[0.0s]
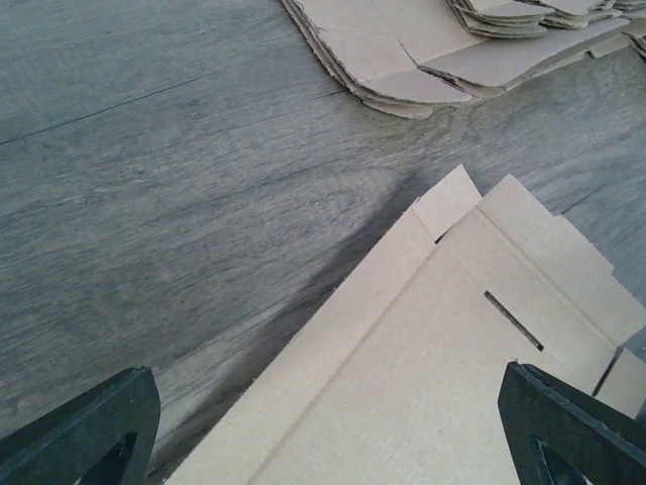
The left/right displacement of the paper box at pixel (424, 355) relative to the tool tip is 5.3 cm to the right.
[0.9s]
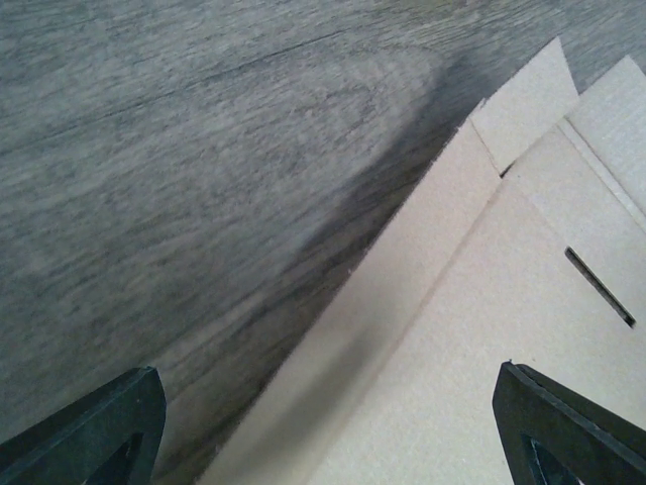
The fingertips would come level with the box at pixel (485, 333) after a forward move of 4.6 cm.
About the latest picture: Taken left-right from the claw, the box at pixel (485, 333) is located 5.8 cm to the right.
